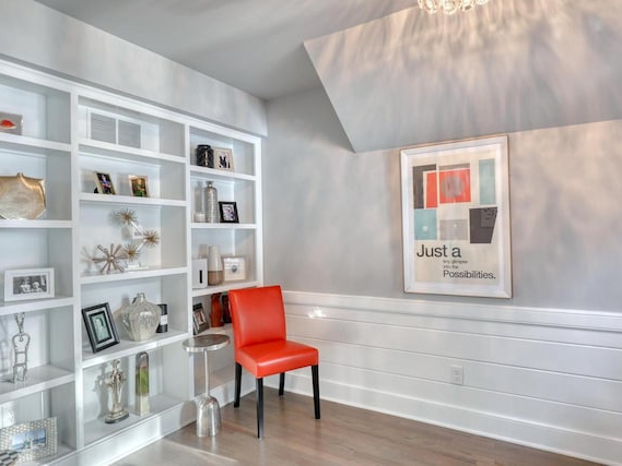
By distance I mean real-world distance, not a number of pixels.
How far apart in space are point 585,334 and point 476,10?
1.92 m

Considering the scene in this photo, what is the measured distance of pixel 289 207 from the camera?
3502mm

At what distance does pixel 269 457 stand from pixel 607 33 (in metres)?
2.90

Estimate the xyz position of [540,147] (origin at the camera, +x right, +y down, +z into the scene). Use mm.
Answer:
(1396, -518, 2392)

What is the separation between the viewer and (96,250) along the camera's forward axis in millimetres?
2630

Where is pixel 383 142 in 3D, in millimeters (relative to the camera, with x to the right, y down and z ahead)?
(530, -665, 2915)

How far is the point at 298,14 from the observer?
2237 mm

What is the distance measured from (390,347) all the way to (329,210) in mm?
1170

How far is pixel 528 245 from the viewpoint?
2.44 meters

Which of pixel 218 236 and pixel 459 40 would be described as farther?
pixel 218 236

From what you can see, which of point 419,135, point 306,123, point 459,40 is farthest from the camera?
point 306,123

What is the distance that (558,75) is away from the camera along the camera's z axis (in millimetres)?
2143

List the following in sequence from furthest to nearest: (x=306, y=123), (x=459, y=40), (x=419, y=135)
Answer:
(x=306, y=123) > (x=419, y=135) > (x=459, y=40)

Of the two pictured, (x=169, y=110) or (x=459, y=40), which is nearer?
(x=459, y=40)

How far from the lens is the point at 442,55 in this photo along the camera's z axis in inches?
91.4

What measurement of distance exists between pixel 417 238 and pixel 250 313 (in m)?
1.34

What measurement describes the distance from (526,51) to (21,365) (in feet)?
10.3

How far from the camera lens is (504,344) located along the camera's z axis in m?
2.52

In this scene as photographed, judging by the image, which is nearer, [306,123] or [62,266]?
[62,266]

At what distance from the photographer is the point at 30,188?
2.15m

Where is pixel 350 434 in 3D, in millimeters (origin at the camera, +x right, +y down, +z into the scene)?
(260, 1328, 2617)

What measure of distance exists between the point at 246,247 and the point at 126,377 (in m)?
1.41

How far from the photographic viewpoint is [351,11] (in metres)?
2.22
